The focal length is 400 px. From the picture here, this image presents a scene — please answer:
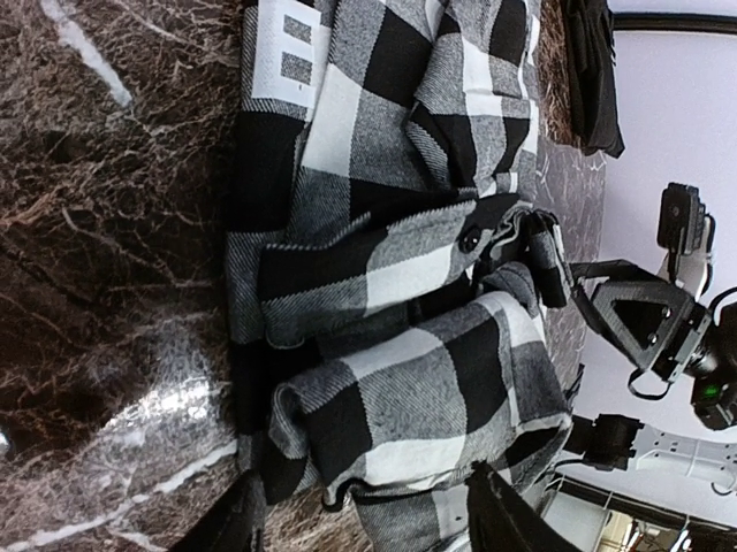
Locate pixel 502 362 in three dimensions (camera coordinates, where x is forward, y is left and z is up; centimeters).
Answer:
(16.9, -6.5, -3.9)

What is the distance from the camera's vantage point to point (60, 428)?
87 millimetres

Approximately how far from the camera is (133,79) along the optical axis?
0.088 metres

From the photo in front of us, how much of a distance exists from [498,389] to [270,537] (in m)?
0.127

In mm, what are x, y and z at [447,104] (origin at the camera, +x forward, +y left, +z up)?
(145, -36, 69)

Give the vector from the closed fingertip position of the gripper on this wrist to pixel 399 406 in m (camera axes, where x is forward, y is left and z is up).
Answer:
(0.033, -0.011, 0.011)

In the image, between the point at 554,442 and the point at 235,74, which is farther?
the point at 554,442

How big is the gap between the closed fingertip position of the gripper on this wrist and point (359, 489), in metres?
0.071

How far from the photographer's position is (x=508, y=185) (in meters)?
0.231

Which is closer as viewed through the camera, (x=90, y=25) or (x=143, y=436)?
(x=90, y=25)

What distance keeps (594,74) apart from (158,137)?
1.494ft

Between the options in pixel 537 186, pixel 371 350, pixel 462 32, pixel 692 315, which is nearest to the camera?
pixel 371 350

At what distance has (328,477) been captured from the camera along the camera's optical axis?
12.1 centimetres

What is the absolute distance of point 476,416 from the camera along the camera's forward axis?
0.469ft

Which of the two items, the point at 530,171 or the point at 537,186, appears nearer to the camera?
the point at 530,171

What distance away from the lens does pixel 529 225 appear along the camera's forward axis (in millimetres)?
203

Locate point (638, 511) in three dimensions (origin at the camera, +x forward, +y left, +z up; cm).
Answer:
(60.8, -61.4, -51.3)

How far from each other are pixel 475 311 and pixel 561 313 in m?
0.367

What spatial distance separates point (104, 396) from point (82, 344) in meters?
0.018

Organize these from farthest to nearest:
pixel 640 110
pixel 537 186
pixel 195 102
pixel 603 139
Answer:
pixel 640 110 → pixel 603 139 → pixel 537 186 → pixel 195 102

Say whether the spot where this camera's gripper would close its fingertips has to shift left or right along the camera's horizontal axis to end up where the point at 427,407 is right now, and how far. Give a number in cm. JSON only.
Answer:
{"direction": "right", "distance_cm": 2.1}

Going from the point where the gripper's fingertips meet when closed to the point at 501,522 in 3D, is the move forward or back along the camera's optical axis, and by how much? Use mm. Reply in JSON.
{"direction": "back", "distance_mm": 27}

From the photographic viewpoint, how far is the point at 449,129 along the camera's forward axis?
14.5 cm

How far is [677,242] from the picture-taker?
0.236 meters

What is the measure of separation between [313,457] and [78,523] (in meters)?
0.087

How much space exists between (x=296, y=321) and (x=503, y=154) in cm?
14.8

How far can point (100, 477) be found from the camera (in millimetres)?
97
